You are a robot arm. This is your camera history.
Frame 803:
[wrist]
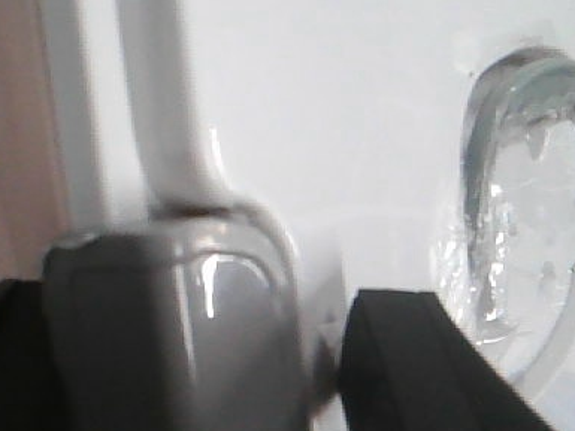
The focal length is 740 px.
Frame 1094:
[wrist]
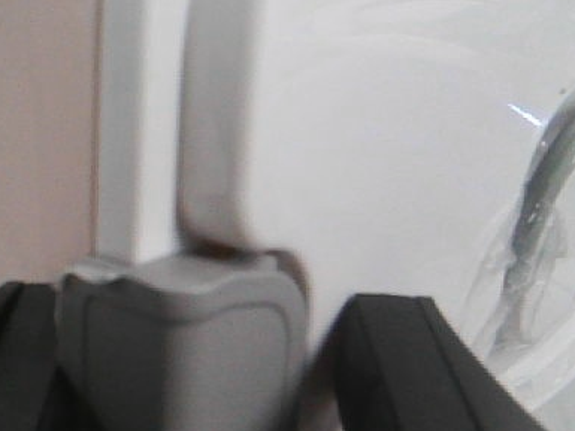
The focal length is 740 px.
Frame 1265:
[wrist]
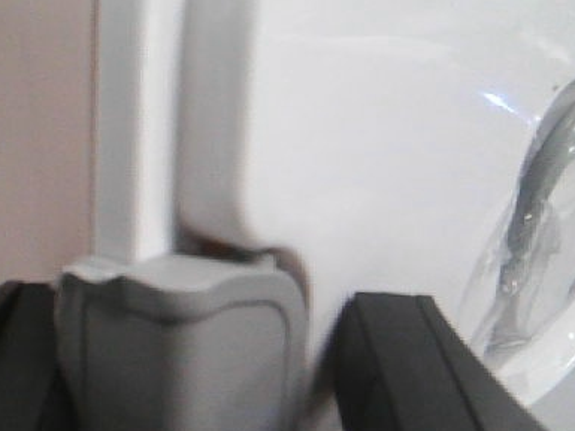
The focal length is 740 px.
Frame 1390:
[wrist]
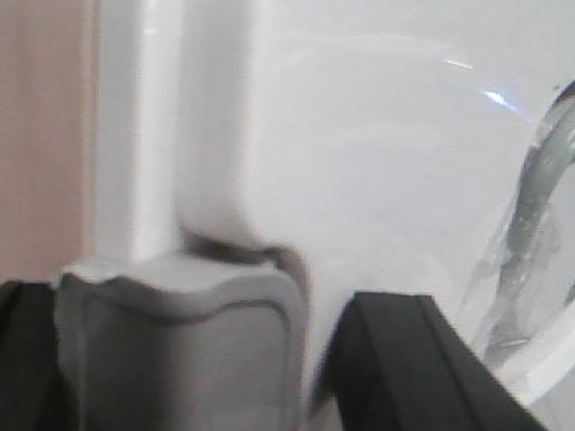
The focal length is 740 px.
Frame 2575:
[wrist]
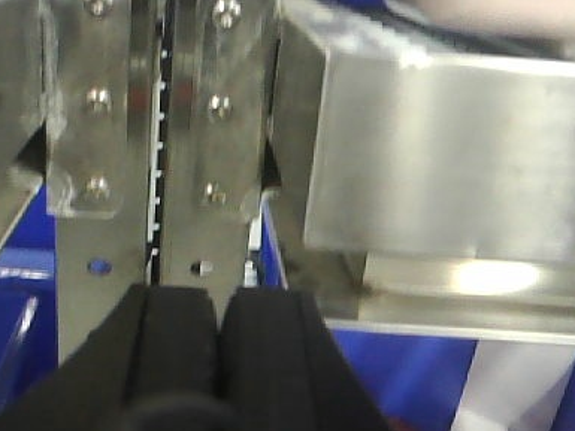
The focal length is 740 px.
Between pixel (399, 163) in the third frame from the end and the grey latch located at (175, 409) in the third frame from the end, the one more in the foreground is the grey latch located at (175, 409) in the third frame from the end.
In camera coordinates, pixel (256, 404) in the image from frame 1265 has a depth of 9.9 cm.
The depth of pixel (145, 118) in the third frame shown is 9.2 cm.
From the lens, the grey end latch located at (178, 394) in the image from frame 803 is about 9.0 cm away.
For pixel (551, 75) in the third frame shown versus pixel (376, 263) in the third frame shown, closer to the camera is pixel (376, 263) in the third frame shown.
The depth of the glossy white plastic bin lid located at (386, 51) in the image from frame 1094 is 10.9 cm.
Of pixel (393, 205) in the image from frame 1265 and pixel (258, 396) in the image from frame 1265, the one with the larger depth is pixel (393, 205) in the image from frame 1265.
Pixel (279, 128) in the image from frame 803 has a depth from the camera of 11.1 cm.
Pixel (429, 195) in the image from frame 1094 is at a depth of 13.4 cm.
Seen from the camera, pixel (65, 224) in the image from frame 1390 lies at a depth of 10.3 cm.
